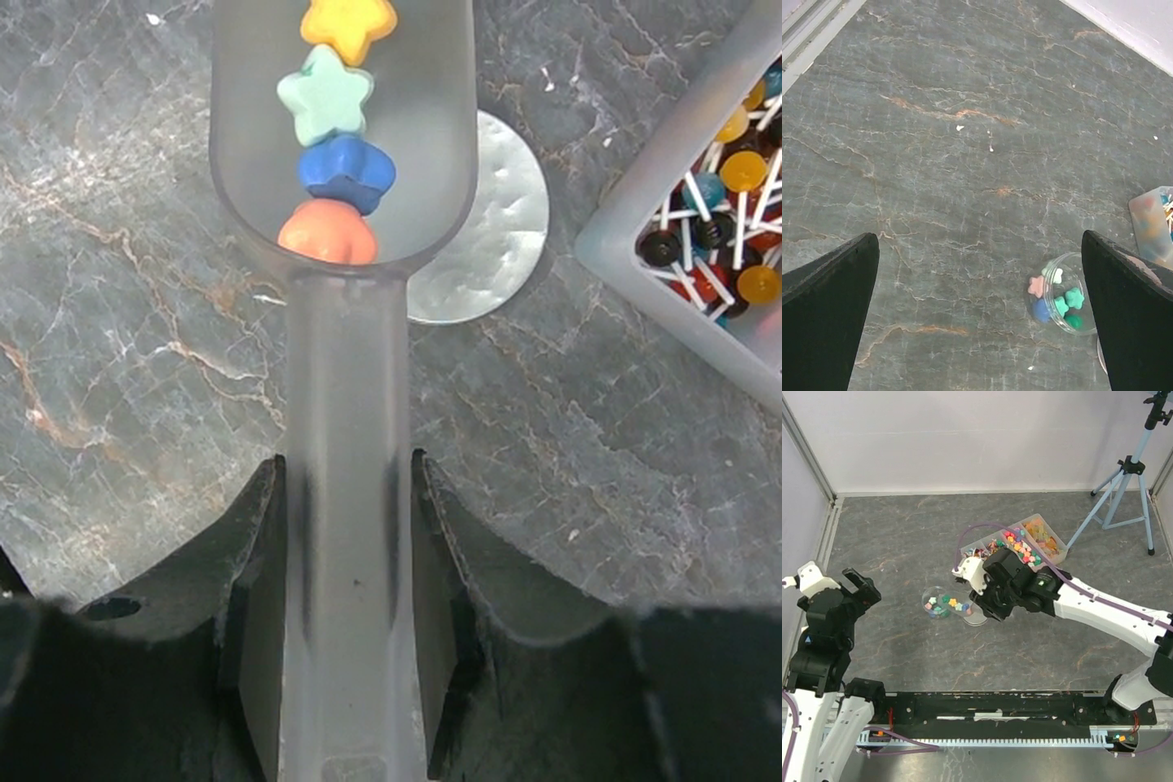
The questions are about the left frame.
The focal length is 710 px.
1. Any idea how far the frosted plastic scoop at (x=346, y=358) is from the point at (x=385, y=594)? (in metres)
0.046
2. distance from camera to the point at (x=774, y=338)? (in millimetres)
257
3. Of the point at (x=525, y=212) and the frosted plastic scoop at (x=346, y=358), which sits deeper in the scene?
point at (x=525, y=212)
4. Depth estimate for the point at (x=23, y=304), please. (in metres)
0.274
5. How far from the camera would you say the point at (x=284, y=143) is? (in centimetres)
14.5
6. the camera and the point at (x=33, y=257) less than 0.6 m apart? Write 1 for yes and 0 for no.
1
